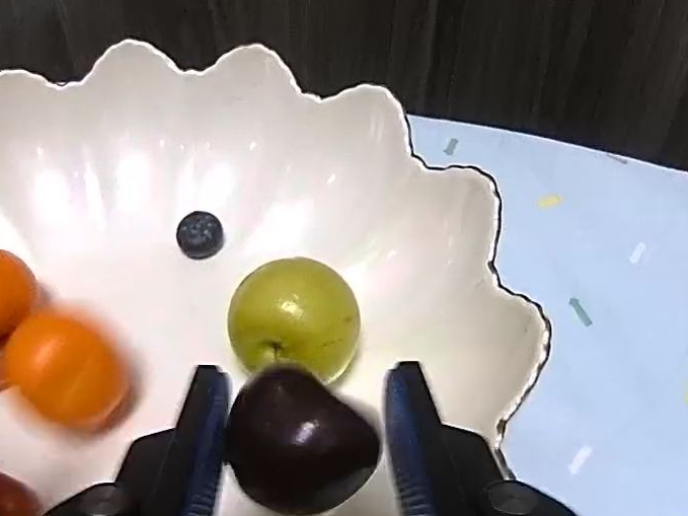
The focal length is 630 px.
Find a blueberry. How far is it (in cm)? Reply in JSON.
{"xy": [197, 230], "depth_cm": 27.3}
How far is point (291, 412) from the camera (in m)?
0.102
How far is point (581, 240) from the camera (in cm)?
28.8
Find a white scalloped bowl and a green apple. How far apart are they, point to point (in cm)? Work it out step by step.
White scalloped bowl: at (79, 175), depth ≈ 28.6 cm
Green apple: at (293, 308), depth ≈ 20.6 cm
Offset across the image ≈ 11.5 cm
Depth offset = 28.6 − 20.6 = 8.0 cm
Distance = √(offset across the image² + depth offset²) = √(11.5² + 8.0²) = 14.0 cm
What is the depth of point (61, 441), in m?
0.216
